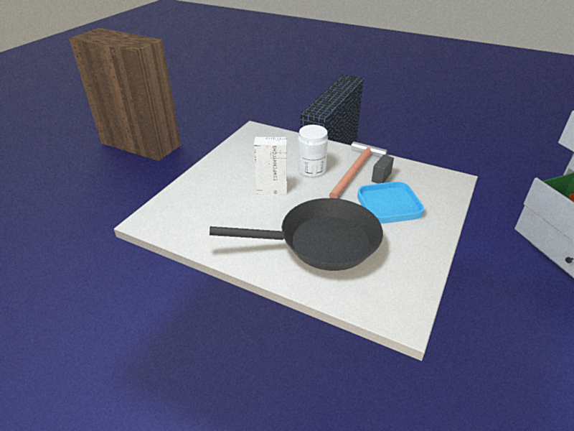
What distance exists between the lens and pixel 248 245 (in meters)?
1.041

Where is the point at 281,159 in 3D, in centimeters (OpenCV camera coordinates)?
(-1.4, -14.6, 113.0)

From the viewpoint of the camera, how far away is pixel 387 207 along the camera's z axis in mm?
1149

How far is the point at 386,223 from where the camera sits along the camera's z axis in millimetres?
1103

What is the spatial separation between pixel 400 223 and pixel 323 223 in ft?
0.649

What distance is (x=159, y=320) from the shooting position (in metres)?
1.860

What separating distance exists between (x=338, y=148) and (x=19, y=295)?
1.610m

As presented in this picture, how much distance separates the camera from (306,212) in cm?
110.3

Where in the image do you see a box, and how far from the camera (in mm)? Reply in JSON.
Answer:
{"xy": [270, 165], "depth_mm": 1142}

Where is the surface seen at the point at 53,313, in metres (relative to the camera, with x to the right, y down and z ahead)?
(-1.022, 0.429, 1.887)

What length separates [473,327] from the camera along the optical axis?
1829 millimetres

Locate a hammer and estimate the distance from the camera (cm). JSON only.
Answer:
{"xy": [356, 166], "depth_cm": 126.8}

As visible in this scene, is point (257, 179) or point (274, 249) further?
point (257, 179)

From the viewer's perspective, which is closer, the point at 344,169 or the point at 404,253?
the point at 404,253

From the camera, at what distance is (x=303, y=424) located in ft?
4.963

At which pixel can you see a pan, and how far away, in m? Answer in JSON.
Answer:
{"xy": [322, 233], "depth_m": 1.069}

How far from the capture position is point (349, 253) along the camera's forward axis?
3.325ft

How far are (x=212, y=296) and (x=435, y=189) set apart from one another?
1152 millimetres

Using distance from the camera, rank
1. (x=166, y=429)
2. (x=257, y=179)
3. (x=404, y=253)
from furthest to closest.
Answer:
(x=166, y=429) > (x=257, y=179) > (x=404, y=253)

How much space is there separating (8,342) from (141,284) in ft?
1.844
